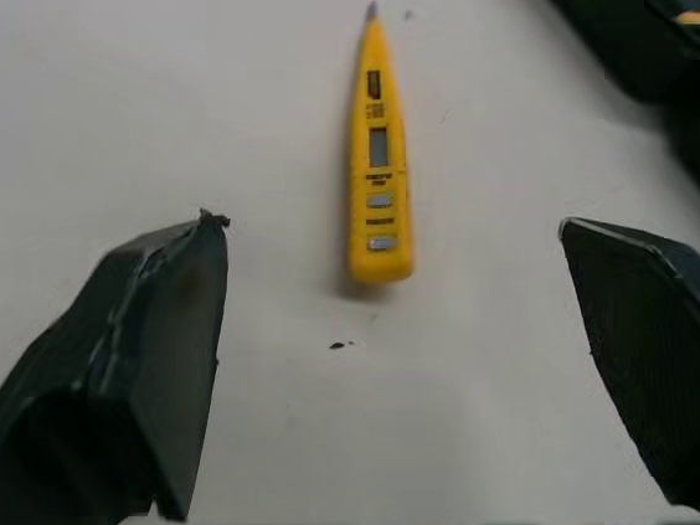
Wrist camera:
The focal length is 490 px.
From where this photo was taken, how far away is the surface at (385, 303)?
About 15.1cm.
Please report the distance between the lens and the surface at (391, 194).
About 15.9cm.
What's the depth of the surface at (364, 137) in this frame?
About 17.2cm.
